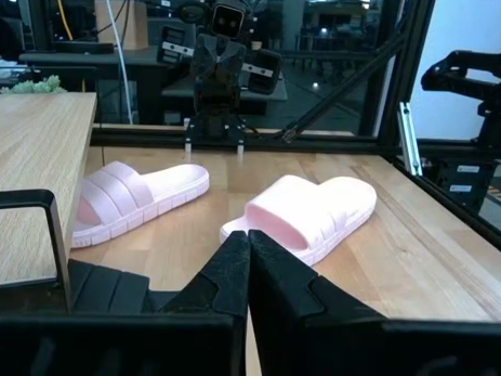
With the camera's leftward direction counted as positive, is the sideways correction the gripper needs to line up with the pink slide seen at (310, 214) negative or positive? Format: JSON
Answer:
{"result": "negative"}
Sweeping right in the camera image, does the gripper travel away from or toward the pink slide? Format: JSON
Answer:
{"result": "toward"}
